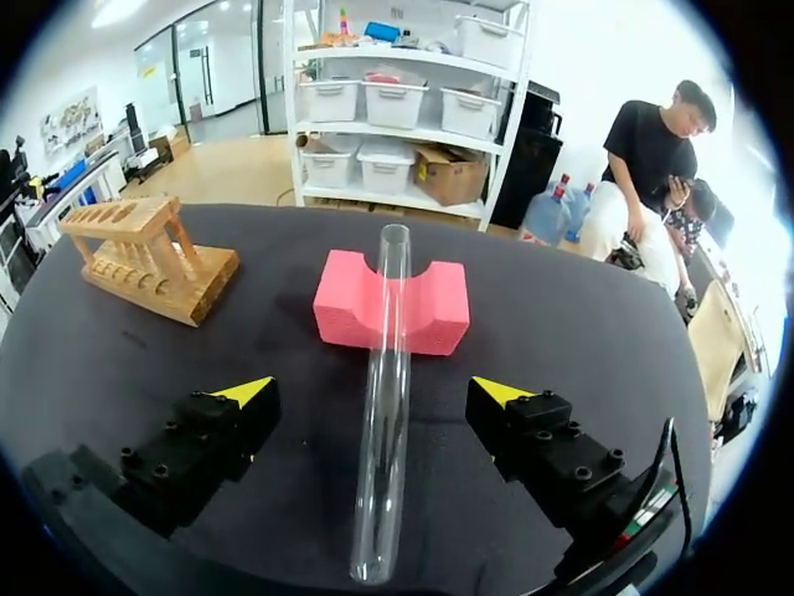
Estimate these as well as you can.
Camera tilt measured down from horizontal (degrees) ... 50 deg
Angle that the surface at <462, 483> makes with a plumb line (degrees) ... 90 deg
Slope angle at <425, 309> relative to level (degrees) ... 56 deg
